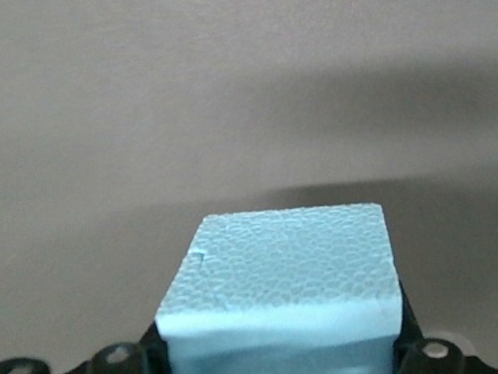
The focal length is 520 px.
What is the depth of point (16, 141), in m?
0.224
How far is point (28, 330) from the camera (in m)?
0.243
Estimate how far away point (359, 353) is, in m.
0.123
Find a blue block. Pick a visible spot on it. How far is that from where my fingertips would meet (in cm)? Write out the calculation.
Where the fingertips would meet: pixel (292, 328), depth ≈ 16.4 cm
Blue block: pixel (277, 319), depth ≈ 12.0 cm
Forward = object depth - fingertip depth = 12.0 - 16.4 = -4.4 cm
Right of the fingertips ≈ -0.1 cm
Down from the fingertips ≈ -1.9 cm
Total distance = sqrt(forward^2 + right^2 + down^2) = sqrt((-4.4)^2 + (-0.1)^2 + (-1.9)^2) = 4.8 cm
